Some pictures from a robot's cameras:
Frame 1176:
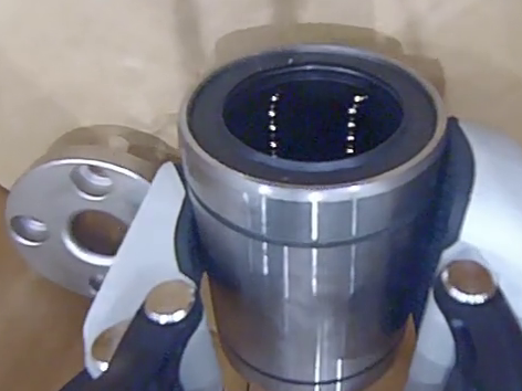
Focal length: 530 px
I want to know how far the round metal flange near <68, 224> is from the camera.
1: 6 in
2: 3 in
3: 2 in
1
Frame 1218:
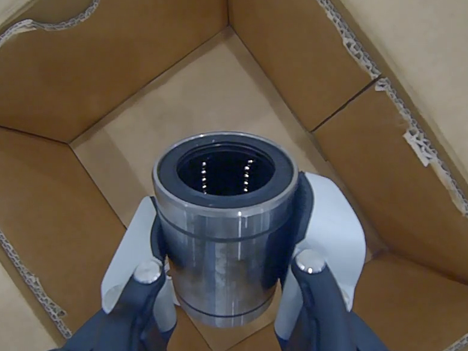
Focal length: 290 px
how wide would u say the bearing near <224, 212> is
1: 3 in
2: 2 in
2
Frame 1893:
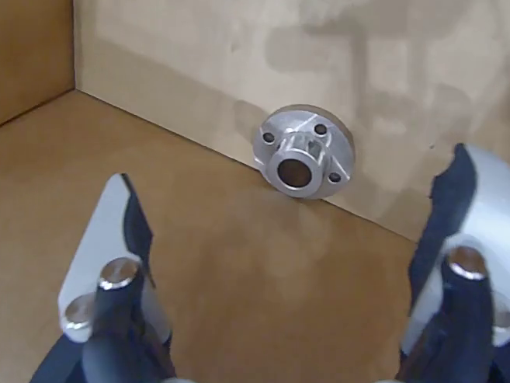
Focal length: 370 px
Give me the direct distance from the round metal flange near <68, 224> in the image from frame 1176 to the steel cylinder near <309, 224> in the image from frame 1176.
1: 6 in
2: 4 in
2
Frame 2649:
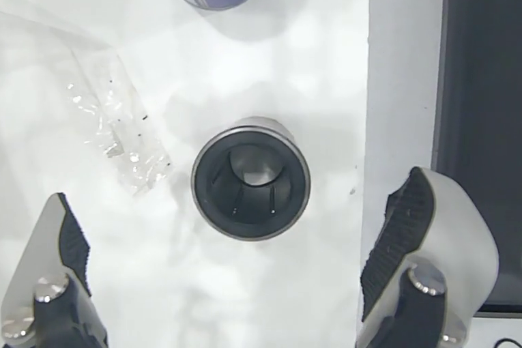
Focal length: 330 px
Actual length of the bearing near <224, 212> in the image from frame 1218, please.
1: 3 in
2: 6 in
1
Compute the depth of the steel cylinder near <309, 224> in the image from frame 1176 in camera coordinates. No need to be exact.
4 in
